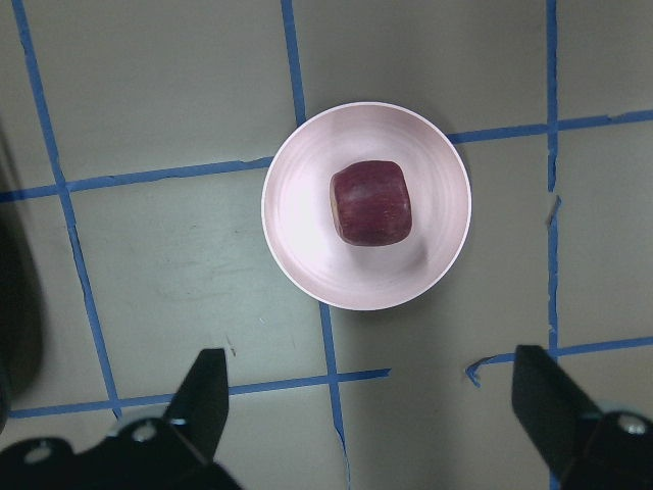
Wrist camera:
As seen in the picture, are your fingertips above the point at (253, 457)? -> yes
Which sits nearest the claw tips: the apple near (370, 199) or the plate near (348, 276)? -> the apple
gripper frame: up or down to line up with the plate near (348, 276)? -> down
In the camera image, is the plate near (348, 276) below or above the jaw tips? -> above
